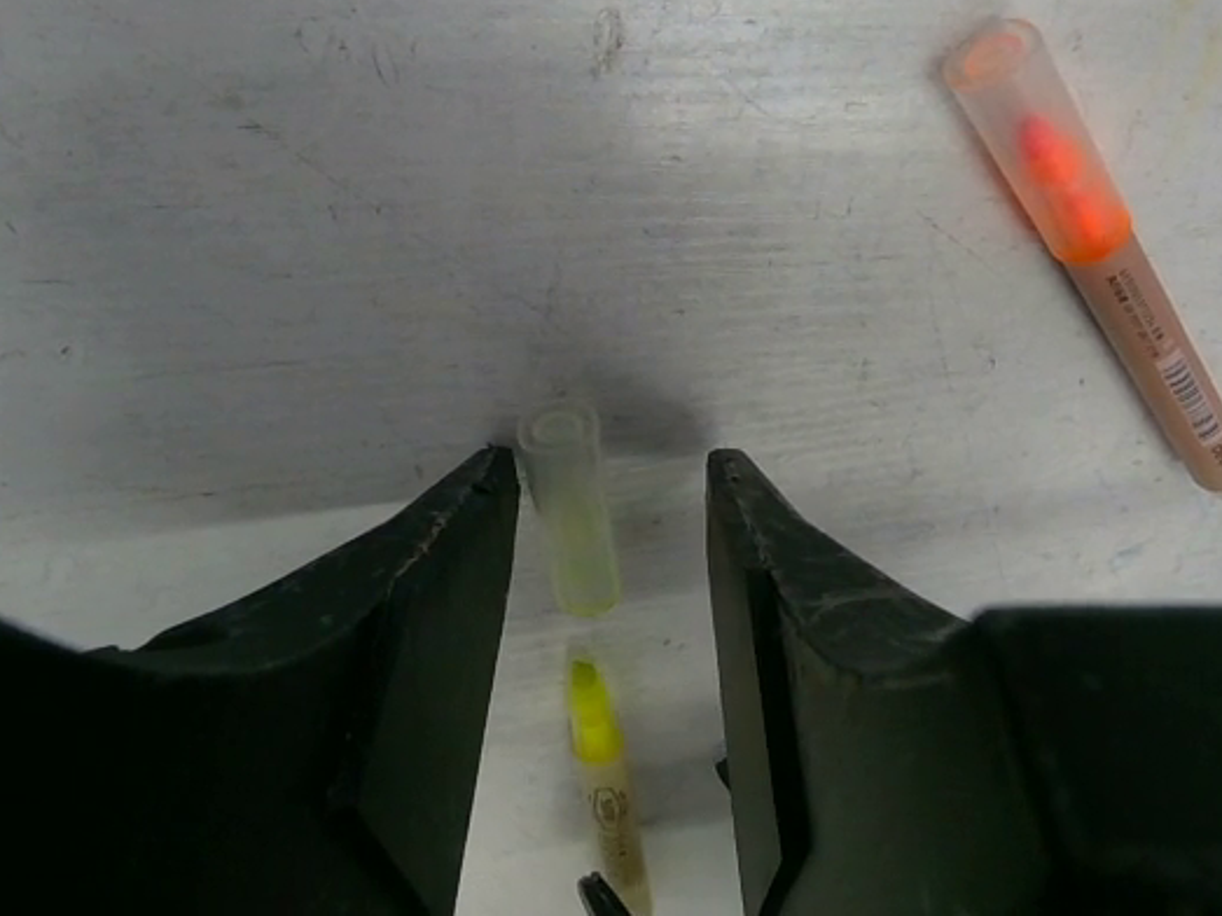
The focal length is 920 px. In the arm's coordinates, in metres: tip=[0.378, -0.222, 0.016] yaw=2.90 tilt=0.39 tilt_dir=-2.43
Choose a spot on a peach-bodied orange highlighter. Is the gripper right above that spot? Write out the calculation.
Peach-bodied orange highlighter: at (1008, 85)
Spot straight below the gripper: (602, 454)
Error right in the image ≈ 0.055 m
Error up in the image ≈ 0.060 m
Image right, in the arm's axes = (cos(yaw), sin(yaw)) = (cos(2.90), sin(2.90)) = (-0.971, 0.239)
Image up, in the arm's axes = (-sin(yaw), cos(yaw)) = (-0.239, -0.971)
Move = error right · image right + error up · image up = 0.055 · (-0.971, 0.239) + 0.060 · (-0.239, -0.971) = (-0.068, -0.045) m
New position = tip + move = (0.378, -0.222) + (-0.068, -0.045) = (0.310, -0.267) m
Length of the move = √((-0.068)² + (-0.045)²) = 0.082 m
Lined up (within 0.02 m)? 0.082 ≥ 0.02, so no
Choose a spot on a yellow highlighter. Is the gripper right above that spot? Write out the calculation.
Yellow highlighter: at (592, 711)
Spot straight below the gripper: (602, 454)
Error right in the image ≈ -0.004 m
Error up in the image ≈ -0.068 m
Image right, in the arm's axes = (cos(yaw), sin(yaw)) = (cos(2.90), sin(2.90)) = (-0.971, 0.239)
Image up, in the arm's axes = (-sin(yaw), cos(yaw)) = (-0.239, -0.971)
Move = error right · image right + error up · image up = -0.004 · (-0.971, 0.239) + (-0.068) · (-0.239, -0.971) = (0.020, 0.065) m
New position = tip + move = (0.378, -0.222) + (0.020, 0.065) = (0.398, -0.157) m
Length of the move = √(0.020² + 0.065²) = 0.068 m
Lined up (within 0.02 m)? 0.068 ≥ 0.02, so no
